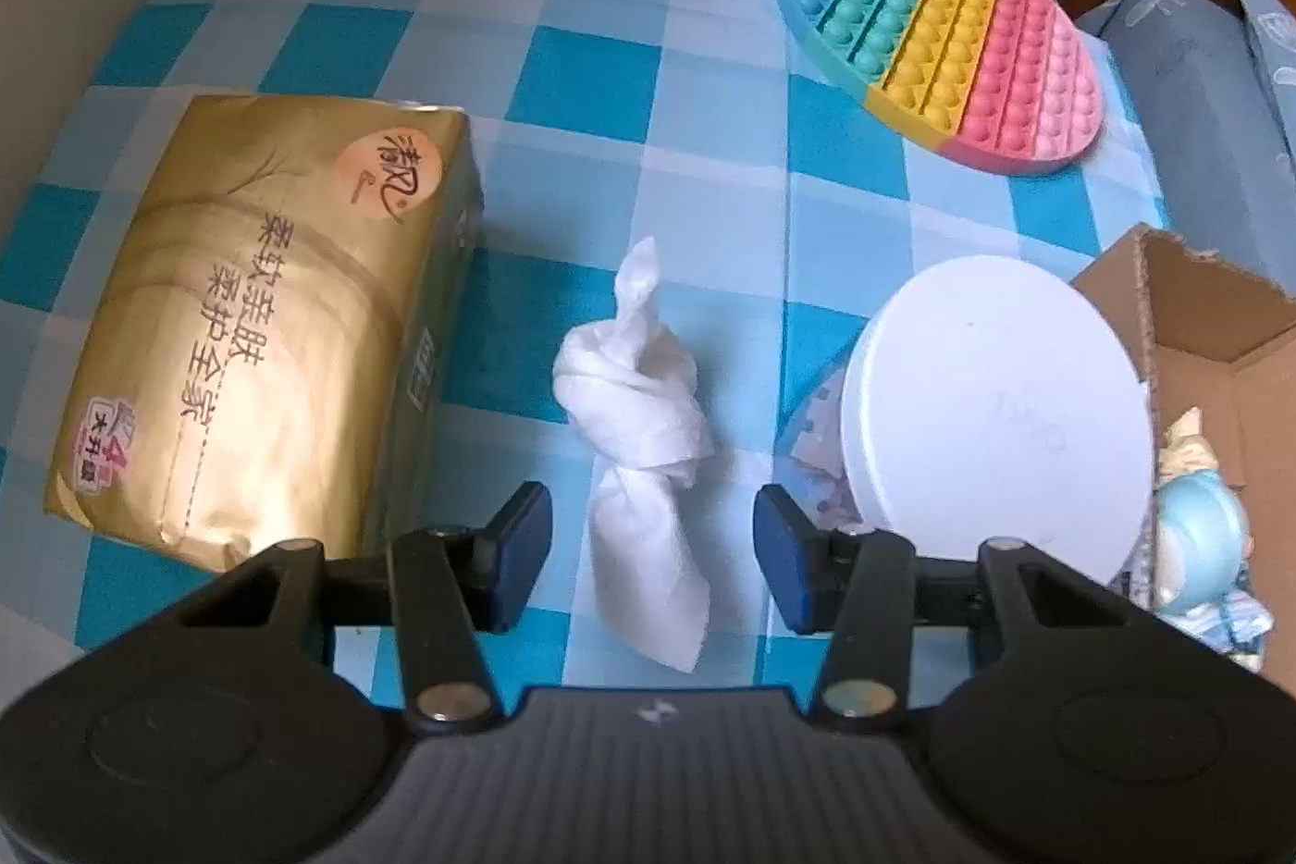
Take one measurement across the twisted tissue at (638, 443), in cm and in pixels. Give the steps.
True size ≈ 9.9 cm
Edges: (613, 316), (685, 673)
Apparent size = √((685 - 613)² + (673 - 316)²) = 364 px
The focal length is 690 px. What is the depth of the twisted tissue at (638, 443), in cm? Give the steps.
Distance from the camera = focal length · true size / apparent size = 690 · 9.9 / 364 = 18.8 cm
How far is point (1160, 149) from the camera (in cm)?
68.6
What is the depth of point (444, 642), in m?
0.07
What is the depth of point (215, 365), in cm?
14.3
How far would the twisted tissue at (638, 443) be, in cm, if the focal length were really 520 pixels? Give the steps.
Distance from the camera = focal length · true size / apparent size = 520 · 9.9 / 364 = 14.1 cm
